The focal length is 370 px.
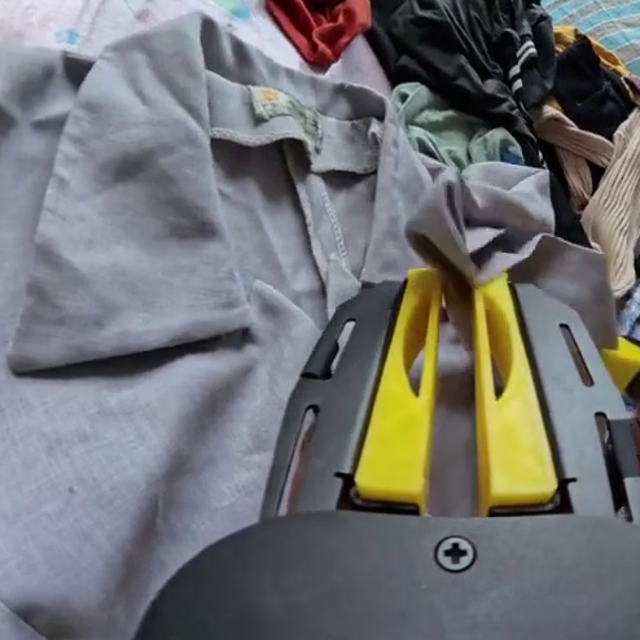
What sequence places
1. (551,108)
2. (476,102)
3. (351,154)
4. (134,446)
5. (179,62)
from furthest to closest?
(551,108) > (476,102) > (351,154) > (179,62) > (134,446)

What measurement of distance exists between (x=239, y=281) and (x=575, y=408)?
16.3 cm

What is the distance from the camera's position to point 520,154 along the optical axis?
0.408 metres

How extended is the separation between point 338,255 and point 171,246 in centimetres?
12.4

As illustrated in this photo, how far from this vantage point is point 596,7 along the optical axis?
0.860 meters

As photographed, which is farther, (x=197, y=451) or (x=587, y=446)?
(x=197, y=451)

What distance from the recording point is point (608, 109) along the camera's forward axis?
0.542m

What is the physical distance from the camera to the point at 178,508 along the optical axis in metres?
0.147

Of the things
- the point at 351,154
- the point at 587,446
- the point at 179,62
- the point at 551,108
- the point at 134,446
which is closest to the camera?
the point at 587,446

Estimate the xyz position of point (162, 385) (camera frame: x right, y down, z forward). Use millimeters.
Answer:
(-70, 29, 159)

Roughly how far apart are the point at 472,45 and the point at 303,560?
591 millimetres

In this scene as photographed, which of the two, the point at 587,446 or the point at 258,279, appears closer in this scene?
the point at 587,446

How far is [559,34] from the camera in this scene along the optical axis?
1.810ft

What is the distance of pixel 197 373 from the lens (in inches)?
6.75

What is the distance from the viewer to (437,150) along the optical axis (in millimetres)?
381

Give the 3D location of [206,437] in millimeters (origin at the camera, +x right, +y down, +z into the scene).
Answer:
(-55, 54, 169)

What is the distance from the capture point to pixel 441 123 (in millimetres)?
406

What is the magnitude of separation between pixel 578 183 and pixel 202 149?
73.0 centimetres

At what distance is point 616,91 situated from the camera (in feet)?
1.803

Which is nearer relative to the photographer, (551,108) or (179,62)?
(179,62)

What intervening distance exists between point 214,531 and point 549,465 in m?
0.147

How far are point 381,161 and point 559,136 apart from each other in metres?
0.557

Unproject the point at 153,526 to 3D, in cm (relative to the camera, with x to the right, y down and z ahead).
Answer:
(-7.3, 8.2, 13.4)
